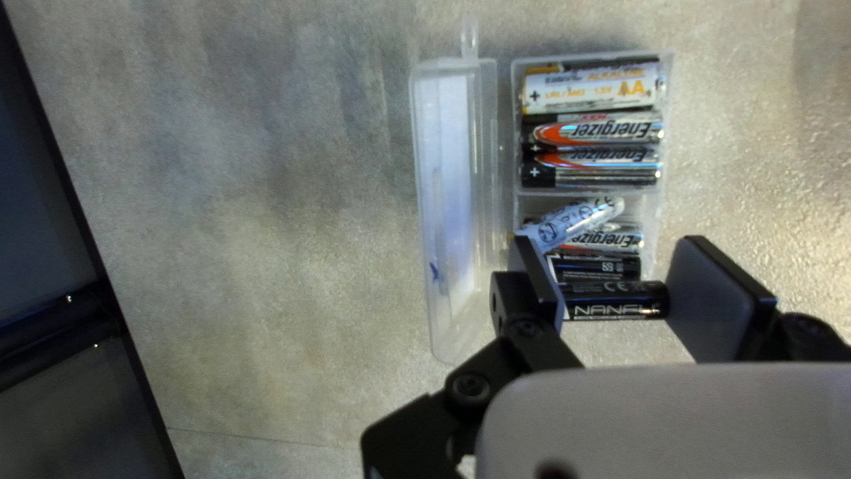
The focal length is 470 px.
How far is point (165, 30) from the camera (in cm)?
23.8
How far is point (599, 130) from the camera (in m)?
0.167
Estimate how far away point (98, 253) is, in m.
0.315
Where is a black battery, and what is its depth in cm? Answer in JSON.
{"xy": [607, 300], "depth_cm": 15.7}
